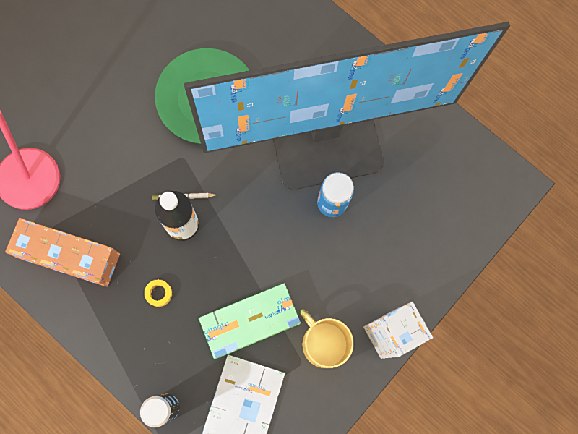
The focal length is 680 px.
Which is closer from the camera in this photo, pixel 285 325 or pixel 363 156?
pixel 285 325

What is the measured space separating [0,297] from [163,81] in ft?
3.71

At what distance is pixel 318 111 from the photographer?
4.064 feet

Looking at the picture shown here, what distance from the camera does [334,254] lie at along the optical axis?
4.605 ft

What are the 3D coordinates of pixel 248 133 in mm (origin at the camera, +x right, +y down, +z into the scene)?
(-75, -156, 1274)

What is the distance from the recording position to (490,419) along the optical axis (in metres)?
2.16

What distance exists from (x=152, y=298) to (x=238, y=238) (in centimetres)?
21.2

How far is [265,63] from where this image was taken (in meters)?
1.49

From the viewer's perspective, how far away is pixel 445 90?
1281mm

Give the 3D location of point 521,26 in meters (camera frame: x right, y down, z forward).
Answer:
(0.838, -0.687, 2.462)

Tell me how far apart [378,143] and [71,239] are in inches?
25.85

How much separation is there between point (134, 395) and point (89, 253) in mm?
289

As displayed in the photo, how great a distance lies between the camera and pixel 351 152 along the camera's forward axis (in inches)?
56.79

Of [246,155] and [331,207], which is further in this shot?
[246,155]

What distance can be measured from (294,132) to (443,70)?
0.31 metres

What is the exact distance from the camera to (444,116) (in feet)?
4.85

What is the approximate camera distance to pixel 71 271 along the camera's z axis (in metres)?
1.31

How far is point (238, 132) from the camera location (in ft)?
4.12

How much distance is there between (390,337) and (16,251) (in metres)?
0.73

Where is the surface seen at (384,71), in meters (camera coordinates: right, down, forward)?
(0.158, -0.240, 1.129)

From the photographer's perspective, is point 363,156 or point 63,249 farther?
point 363,156
